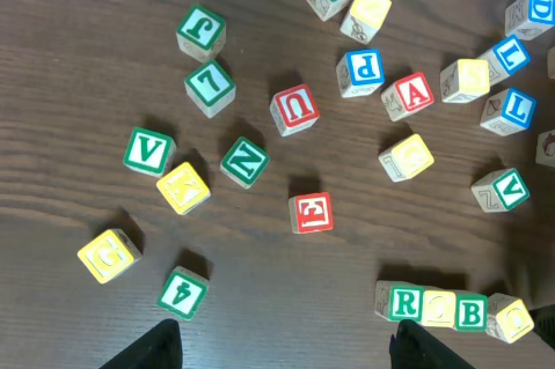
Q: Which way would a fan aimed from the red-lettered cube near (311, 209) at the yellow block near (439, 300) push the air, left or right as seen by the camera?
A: right
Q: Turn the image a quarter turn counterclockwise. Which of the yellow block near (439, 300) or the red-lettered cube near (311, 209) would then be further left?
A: the red-lettered cube
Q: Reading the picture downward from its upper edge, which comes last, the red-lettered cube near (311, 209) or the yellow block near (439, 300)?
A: the yellow block
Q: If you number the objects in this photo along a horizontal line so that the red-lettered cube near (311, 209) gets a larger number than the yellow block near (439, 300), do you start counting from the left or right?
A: right
